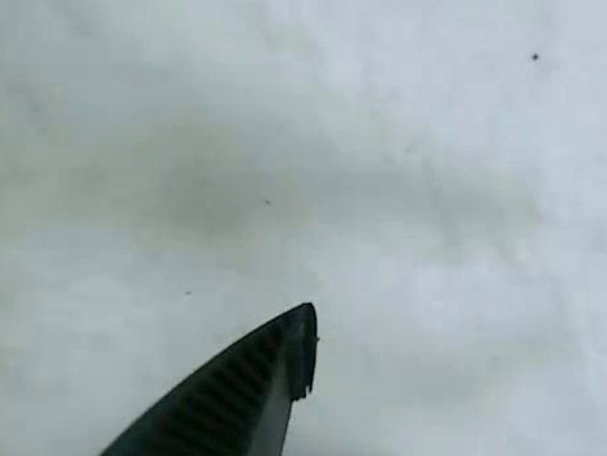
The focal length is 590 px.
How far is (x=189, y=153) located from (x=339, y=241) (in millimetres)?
43

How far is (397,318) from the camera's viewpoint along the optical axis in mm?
163

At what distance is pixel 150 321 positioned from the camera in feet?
0.56

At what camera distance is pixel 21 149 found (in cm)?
14.7

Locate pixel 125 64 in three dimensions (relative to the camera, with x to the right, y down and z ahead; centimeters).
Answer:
(-3.9, -3.6, 13.4)

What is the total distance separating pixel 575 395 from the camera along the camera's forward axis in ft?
0.56

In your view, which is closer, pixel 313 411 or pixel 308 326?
pixel 308 326

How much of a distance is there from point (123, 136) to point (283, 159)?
38 mm

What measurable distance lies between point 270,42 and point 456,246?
6.7 centimetres

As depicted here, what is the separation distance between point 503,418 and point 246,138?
11.9 cm

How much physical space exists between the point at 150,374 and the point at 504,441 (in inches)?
4.53

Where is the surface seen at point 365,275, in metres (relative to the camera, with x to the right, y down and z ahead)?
(0.017, 0.013, 0.156)

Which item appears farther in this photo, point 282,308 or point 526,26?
point 282,308

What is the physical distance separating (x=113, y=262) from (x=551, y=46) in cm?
12.0

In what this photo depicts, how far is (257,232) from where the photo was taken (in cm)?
15.3

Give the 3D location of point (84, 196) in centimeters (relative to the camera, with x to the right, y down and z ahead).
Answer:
(-5.4, -0.8, 15.2)

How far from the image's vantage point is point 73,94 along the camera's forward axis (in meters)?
0.14

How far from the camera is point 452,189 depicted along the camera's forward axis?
5.54 inches

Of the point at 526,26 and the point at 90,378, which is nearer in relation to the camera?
the point at 526,26

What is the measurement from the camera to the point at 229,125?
139 millimetres

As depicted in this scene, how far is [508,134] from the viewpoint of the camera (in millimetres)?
132
